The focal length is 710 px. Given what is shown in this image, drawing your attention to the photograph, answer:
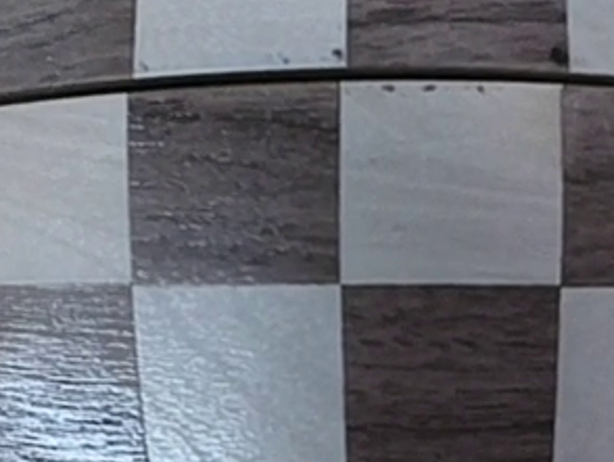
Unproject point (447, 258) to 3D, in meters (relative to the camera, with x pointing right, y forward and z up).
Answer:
(0.019, 0.096, -0.004)

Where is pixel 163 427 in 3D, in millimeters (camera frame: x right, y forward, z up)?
(-22, 102, -29)

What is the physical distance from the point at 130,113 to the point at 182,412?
0.144 feet

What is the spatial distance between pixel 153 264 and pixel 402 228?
0.036 meters

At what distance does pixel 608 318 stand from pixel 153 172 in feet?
0.223

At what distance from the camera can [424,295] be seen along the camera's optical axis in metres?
0.096

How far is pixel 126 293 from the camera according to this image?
0.102 m

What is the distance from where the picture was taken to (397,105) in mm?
96

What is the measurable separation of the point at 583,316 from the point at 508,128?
0.028 metres

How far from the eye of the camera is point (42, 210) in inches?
4.06

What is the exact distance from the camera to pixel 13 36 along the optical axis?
0.103 meters

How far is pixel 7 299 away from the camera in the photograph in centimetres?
10.5

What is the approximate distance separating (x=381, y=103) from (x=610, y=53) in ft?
0.109

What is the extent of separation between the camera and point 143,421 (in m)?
0.103

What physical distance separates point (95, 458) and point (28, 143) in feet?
0.161

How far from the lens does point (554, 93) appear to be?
9.3 cm

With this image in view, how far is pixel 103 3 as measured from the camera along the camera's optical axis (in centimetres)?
10.1

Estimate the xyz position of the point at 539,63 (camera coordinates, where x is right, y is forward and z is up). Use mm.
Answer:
(31, 93, 24)
